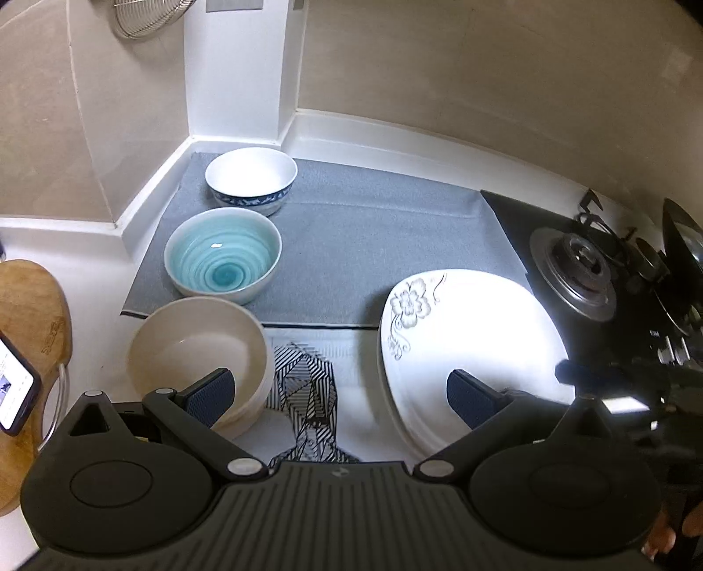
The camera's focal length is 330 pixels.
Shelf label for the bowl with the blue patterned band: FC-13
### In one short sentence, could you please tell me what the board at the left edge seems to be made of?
It seems to be made of wood.

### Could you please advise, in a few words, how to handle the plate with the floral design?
Gently, gripping the rim securely

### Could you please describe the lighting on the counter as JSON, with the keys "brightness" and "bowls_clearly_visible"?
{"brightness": "bright", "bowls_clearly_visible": true}

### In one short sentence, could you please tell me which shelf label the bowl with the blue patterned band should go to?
It should go to the shelf labelled FC-13.

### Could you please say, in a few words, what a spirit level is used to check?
Whether a surface is level

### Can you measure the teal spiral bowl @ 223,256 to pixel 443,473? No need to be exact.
35 centimetres

